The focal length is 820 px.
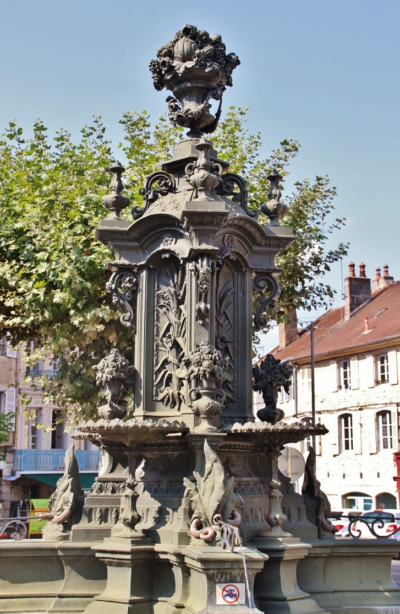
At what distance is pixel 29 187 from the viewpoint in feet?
55.5

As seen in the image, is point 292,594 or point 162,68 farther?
point 162,68

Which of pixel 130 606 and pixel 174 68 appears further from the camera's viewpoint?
pixel 174 68

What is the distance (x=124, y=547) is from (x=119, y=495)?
0.90 m

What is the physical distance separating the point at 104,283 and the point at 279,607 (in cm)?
827

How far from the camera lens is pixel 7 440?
1334 inches

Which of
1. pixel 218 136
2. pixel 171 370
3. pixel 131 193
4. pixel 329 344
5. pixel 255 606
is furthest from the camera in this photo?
pixel 329 344

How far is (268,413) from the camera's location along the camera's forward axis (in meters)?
8.70

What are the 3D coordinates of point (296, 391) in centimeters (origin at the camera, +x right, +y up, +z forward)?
(506, -439, 4282)

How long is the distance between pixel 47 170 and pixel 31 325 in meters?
3.72

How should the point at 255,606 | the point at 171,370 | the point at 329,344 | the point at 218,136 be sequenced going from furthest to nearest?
1. the point at 329,344
2. the point at 218,136
3. the point at 171,370
4. the point at 255,606

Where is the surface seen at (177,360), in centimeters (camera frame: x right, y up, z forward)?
(-24, -57, 876)

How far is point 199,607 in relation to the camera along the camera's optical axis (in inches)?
274

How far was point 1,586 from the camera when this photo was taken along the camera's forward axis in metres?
8.22

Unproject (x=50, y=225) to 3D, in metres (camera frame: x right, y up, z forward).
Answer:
(-2.77, 1.51, 15.20)

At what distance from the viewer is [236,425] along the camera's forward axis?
8196mm

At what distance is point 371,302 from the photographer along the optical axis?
42.0 meters

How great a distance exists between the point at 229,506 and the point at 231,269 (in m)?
2.84

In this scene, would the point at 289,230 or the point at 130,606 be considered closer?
the point at 130,606

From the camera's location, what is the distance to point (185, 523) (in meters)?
7.74

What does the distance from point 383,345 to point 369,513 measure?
45.2 ft

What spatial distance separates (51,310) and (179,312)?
6.17m

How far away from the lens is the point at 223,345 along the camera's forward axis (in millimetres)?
9000
